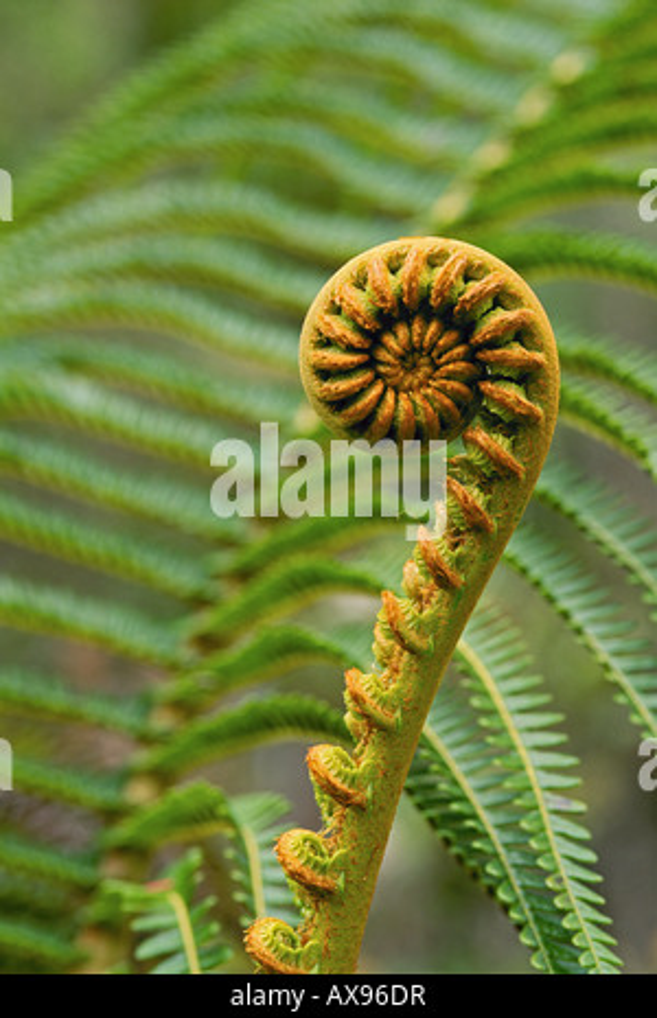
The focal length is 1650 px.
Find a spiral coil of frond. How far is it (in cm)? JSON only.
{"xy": [425, 390], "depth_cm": 36.8}
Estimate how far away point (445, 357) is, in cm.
36.6
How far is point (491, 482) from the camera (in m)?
0.361
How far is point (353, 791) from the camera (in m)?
0.354
